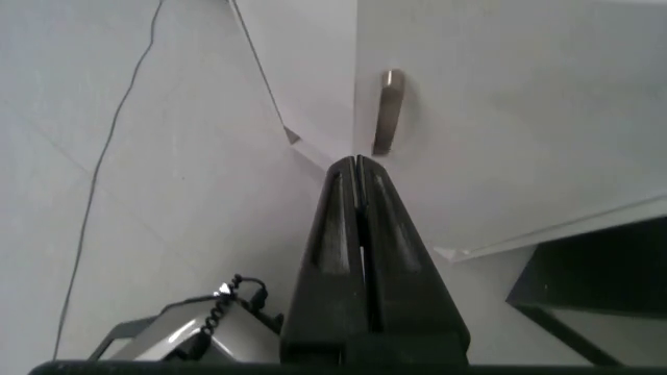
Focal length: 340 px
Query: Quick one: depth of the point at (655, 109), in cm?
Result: 21.6
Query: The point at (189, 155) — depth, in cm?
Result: 116.4
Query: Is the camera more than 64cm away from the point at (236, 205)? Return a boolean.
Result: True
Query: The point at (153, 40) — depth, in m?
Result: 1.321
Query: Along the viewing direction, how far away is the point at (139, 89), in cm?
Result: 127.7
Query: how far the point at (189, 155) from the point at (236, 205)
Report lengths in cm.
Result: 25.9
